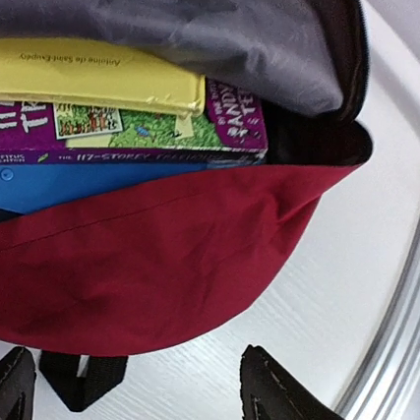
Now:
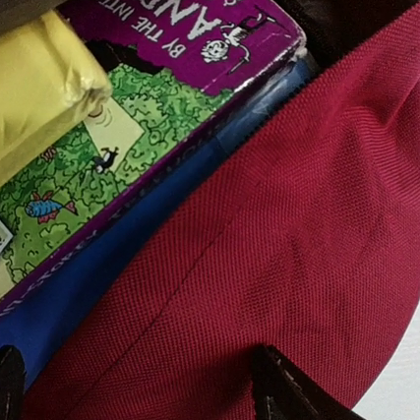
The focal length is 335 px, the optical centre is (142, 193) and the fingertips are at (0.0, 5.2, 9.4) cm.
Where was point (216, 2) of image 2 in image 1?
[246, 117]
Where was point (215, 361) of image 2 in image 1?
[151, 247]
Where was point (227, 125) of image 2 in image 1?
[217, 160]
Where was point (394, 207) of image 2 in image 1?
[261, 246]
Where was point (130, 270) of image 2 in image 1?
[153, 182]
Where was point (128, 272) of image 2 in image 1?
[151, 183]
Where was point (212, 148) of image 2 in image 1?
[205, 166]
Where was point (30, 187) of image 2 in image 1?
[142, 120]
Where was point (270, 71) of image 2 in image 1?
[246, 153]
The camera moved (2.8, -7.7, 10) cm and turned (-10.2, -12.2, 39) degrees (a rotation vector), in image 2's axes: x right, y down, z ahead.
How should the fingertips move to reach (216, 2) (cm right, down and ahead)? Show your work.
In image 1: (246, 117)
Lens distortion: too large to triangulate
Depth by eye ≈ 8.2 cm
Right of the camera ≈ 2.1 cm
Down from the camera ≈ -5.4 cm
Offset = (right, down, depth) - fingertips = (2.1, -5.4, 8.2) - (0.0, 5.2, 9.4) = (2.1, -10.6, -1.2) cm
Between the fingers? no
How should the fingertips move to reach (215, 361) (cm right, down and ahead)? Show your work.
In image 1: (151, 247)
Lens distortion: too large to triangulate
Depth by eye ≈ 9.1 cm
Right of the camera ≈ 2.2 cm
Down from the camera ≈ 5.0 cm
Offset = (right, down, depth) - fingertips = (2.2, 5.0, 9.1) - (0.0, 5.2, 9.4) = (2.2, -0.2, -0.3) cm
Between the fingers? maybe
